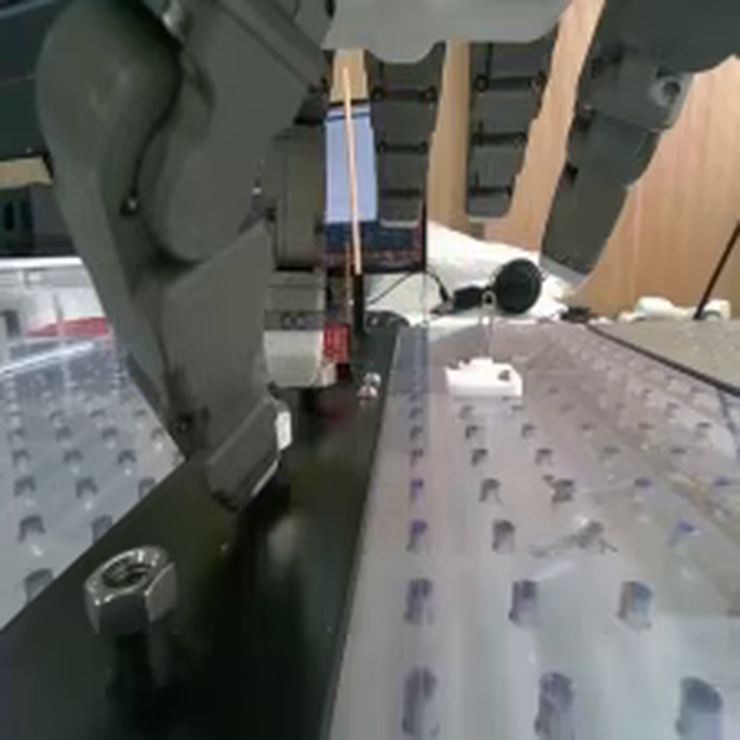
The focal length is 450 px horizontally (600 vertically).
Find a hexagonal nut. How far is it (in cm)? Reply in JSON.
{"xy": [133, 589], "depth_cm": 7.3}
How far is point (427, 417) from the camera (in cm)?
21.7
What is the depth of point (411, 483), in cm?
15.7
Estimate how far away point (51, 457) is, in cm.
19.4
